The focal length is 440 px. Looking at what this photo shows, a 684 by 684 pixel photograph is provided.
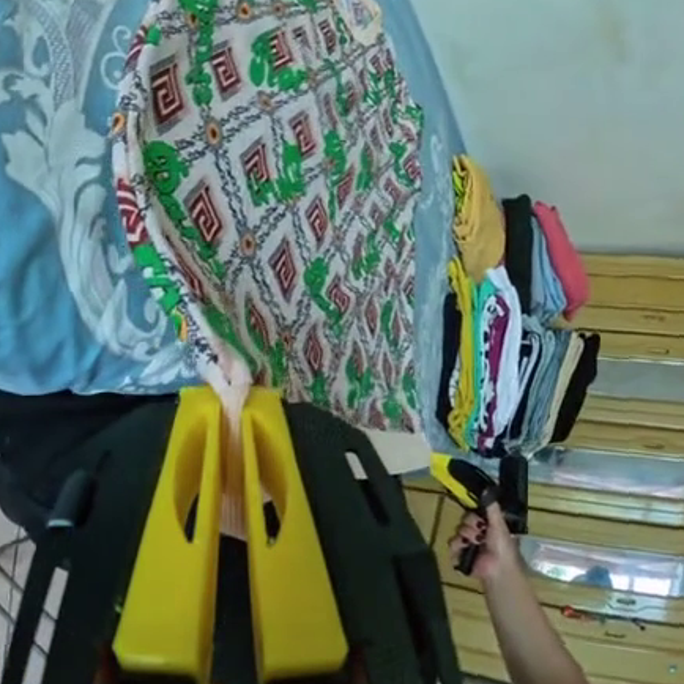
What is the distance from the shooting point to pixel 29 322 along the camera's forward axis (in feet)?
0.542

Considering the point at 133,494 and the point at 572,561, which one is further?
the point at 572,561

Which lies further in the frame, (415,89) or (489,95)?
(489,95)

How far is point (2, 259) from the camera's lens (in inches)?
5.78

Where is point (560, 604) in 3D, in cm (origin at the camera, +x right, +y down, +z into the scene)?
(80.6, 84.7, 129.9)

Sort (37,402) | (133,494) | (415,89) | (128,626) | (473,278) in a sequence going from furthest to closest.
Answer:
(473,278)
(415,89)
(37,402)
(133,494)
(128,626)

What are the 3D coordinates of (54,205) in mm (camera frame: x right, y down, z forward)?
(-125, -66, 168)

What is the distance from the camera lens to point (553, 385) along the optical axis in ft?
3.697

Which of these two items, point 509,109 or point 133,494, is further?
point 509,109

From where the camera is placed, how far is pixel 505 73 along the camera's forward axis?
0.984 meters

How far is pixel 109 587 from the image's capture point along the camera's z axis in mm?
58

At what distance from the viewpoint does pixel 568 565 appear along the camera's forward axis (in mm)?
1346

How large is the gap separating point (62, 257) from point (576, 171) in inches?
57.75

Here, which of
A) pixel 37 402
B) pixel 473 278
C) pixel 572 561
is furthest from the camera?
pixel 572 561

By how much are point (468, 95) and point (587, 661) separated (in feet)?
5.778

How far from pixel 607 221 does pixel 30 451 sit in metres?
1.743

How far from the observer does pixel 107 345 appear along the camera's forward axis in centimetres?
20.5

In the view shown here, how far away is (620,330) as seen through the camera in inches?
57.97

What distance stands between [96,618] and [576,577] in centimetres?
170.4

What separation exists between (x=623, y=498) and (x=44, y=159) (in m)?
1.739

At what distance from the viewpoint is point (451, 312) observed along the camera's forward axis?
0.910 meters

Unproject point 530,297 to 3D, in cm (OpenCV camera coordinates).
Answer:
(53.9, -13.5, 124.2)

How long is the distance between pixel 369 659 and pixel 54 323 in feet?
0.627
